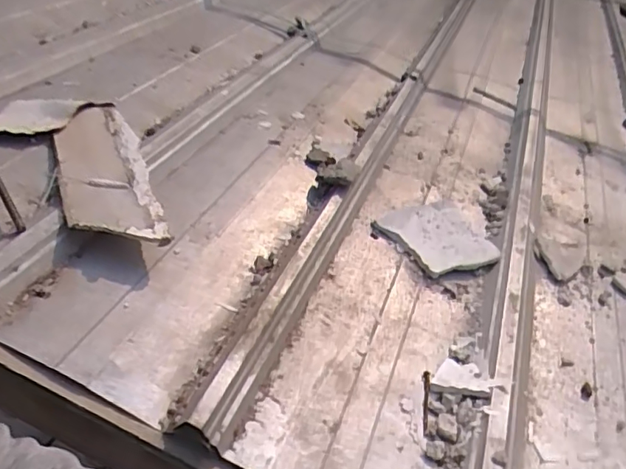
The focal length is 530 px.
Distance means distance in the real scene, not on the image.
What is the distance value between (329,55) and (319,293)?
0.528 metres

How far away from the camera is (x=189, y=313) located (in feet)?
1.868

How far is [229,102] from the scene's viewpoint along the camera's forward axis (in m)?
0.806

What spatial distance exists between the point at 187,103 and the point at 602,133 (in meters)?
0.882

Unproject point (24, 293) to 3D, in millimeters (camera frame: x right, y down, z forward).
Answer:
(-285, 58, 525)

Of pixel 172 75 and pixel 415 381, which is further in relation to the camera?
pixel 172 75

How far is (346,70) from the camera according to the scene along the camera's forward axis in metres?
1.003

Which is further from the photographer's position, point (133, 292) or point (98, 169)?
point (98, 169)

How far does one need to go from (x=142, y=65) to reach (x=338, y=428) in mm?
633

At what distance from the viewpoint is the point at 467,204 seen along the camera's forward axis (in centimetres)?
84.7

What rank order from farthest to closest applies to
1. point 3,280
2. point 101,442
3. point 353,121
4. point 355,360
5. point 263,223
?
point 353,121 > point 263,223 > point 355,360 > point 3,280 > point 101,442

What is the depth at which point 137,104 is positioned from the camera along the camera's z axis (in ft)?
2.540

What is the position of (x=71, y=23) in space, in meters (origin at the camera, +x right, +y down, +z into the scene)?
(-0.390, -0.340, 0.855)

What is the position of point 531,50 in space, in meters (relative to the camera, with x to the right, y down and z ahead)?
(0.611, -0.516, 1.488)

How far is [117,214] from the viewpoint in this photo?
0.579m

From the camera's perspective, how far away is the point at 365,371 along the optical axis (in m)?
0.572

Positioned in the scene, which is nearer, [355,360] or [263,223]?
[355,360]

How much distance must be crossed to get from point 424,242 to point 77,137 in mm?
478

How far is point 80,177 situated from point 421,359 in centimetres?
44.7

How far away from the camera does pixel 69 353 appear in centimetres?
48.7

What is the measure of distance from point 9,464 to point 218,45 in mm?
737

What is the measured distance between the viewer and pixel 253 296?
607mm

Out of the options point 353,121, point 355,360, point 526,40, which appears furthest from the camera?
point 526,40
